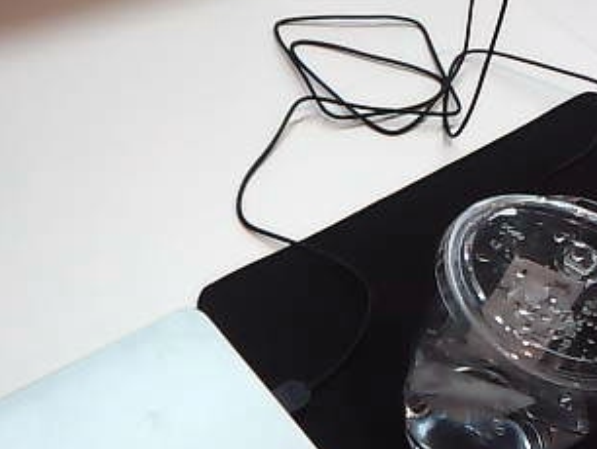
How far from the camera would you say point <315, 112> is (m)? Point <315, 112> sits about 0.591 metres away.
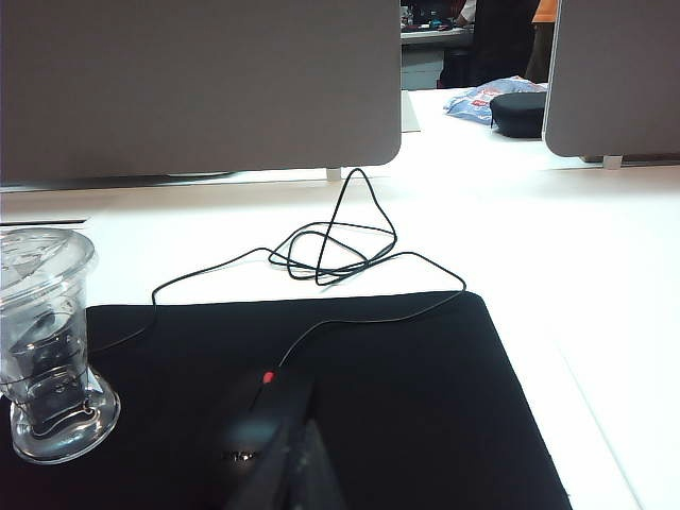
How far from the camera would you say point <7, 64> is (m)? Point <7, 64> sits about 0.673 metres away.
